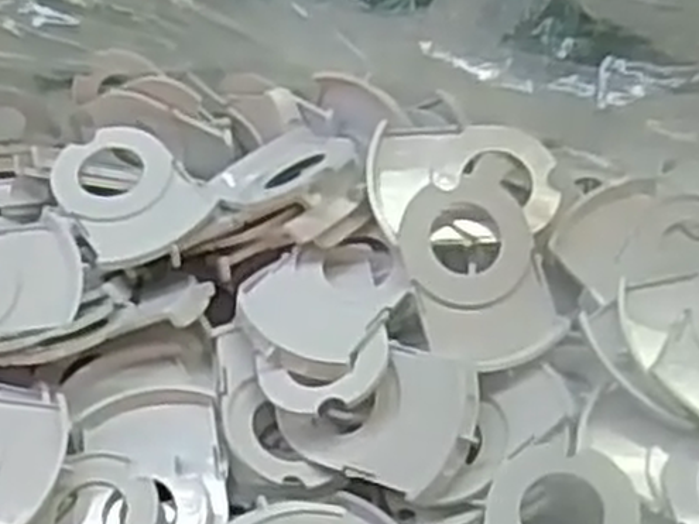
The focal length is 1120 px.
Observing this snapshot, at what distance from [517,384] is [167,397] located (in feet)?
0.456

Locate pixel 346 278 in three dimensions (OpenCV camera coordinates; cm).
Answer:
(-0.2, 0.7, 46.8)

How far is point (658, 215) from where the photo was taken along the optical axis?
0.486 meters

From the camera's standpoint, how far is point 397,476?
42.9cm

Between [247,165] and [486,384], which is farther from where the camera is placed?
[247,165]

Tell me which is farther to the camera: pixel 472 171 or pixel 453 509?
pixel 472 171

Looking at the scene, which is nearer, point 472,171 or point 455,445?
point 455,445

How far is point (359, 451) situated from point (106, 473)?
0.099 metres

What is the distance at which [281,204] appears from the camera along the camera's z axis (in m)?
0.475

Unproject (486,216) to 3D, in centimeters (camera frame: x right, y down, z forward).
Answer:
(5.5, -1.8, 46.6)

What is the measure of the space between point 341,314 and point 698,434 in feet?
0.464

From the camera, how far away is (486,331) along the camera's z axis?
452 millimetres

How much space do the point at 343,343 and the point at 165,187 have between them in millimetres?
115

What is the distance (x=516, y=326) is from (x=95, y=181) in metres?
0.195

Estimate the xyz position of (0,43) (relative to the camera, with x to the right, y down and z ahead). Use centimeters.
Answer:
(-15.9, -10.0, 50.5)

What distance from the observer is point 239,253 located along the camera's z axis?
481 mm

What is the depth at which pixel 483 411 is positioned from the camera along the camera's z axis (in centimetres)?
44.4

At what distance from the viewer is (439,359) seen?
43.6 centimetres

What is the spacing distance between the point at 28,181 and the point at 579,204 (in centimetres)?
24.8

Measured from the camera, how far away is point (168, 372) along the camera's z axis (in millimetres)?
463

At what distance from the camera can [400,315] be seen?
0.462 m
